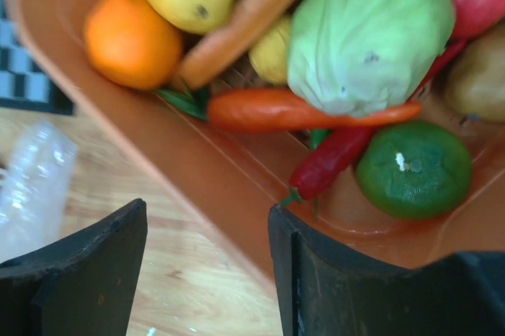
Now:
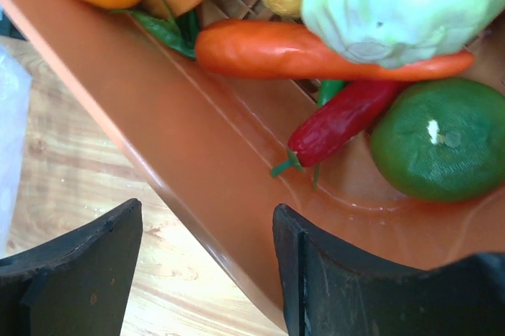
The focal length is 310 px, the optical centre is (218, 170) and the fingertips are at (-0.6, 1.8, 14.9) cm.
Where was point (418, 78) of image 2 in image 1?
[383, 122]
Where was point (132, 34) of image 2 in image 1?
[158, 106]
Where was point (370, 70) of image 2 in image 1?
[345, 119]
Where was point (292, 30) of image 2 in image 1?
[282, 94]
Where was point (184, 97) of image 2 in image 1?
[201, 152]
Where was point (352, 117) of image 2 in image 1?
[338, 156]
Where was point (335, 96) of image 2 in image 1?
[322, 141]
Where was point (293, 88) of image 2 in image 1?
[289, 138]
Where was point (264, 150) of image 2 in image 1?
[269, 188]
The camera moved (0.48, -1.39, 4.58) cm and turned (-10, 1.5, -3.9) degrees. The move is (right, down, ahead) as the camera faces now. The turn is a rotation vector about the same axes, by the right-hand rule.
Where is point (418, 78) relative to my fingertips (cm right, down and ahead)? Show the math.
Same point in image 1: (383, 122)
Lens distortion: small
Corrected for the turn = (383, 122) rotated by (10, -1.5, 3.9) degrees = (384, 77)
Shift in x = 384 − 418 = -34 px
Pixels from centre = 384 − 218 = 166 px
Depth = (focal length × move right − pixels from centre × move ahead) ÷ shift = (310 × 0.48 − 166 × 4.58) ÷ (-34) = (148.8 − 760.28) ÷ (-34) = -611.48 ÷ (-34) = 18.0 cm
Right of the camera = (x − centre x) × depth ÷ focal length = (418 − 218) × 18.0 ÷ 310 = 11.6 cm
Down from the camera = (y − centre y) × depth ÷ focal length = (78 − 170) × 18.0 ÷ 310 = -5.3 cm
From the fingertips = (right, down, depth) − fingertips = (11.6, -5.3, 18.0) − (-0.6, 1.8, 14.9) = (12.2, -7.1, 3.1) cm
Between the fingers? no
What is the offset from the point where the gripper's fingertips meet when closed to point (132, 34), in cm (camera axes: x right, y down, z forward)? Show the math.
Same point in image 1: (158, 106)
Lens distortion: small
Corrected for the turn = (158, 106) rotated by (10, -1.5, 3.9) degrees = (153, 42)
Shift in x = 153 − 132 = 21 px
Pixels from centre = 153 − 218 = -65 px
Depth = (focal length × move right − pixels from centre × move ahead) ÷ shift = (310 × 0.48 − (-65) × 4.58) ÷ 21 = (148.8 − (-297.7)) ÷ 21 = 446.5 ÷ 21 = 21.3 cm
Right of the camera ≈ -6.0 cm
Down from the camera ≈ -9.5 cm
From the fingertips = (right, down, depth) − fingertips = (-6.0, -9.5, 21.3) − (-0.6, 1.8, 14.9) = (-5.4, -11.3, 6.4) cm
Between the fingers? no
